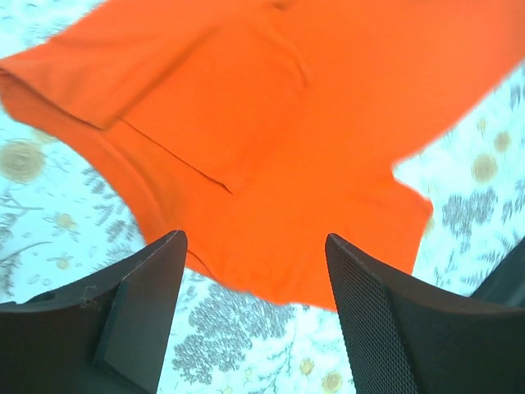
Along where the gripper points, the separation between its tips and the bright orange-red t-shirt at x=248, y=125 is 18.7 cm.
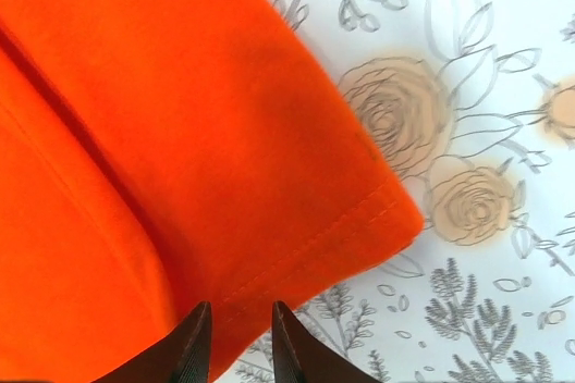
Along where the gripper points, the separation between its tips and the bright orange-red t-shirt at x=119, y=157 is 3.2 cm.
